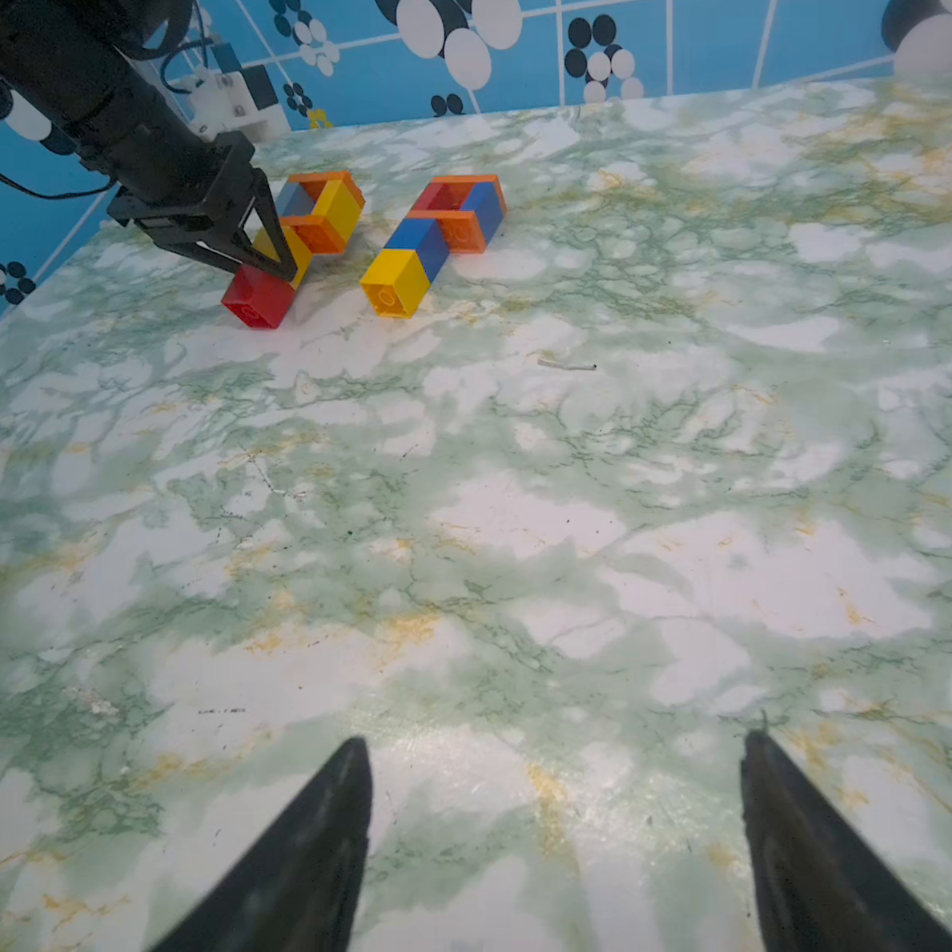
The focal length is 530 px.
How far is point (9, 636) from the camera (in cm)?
32.7
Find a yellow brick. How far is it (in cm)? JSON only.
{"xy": [395, 283], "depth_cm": 40.5}
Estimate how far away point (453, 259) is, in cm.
46.1
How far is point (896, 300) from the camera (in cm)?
33.9
